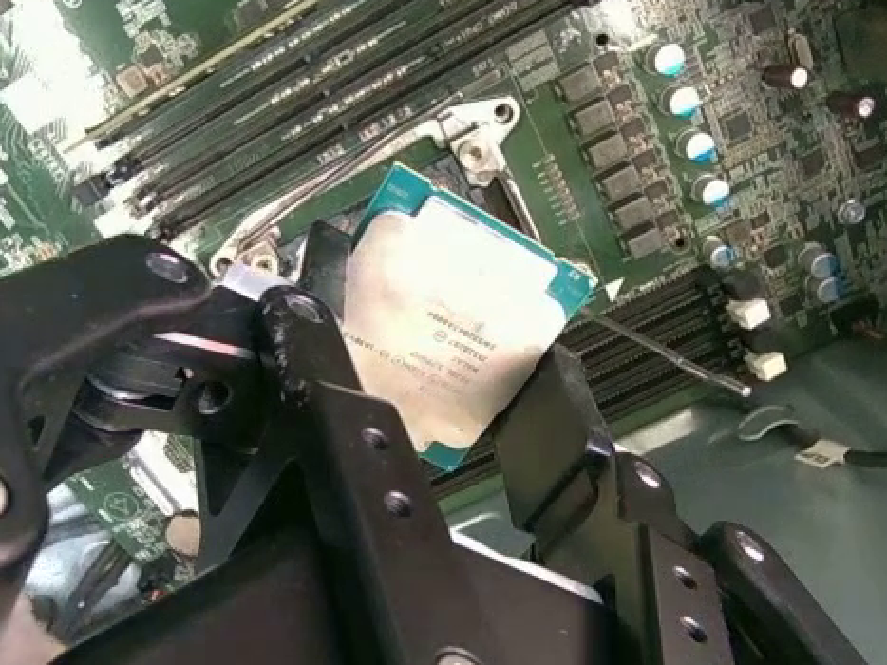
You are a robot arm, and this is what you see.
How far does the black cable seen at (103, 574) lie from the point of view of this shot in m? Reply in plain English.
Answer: Roughly 0.301m from the viewpoint.
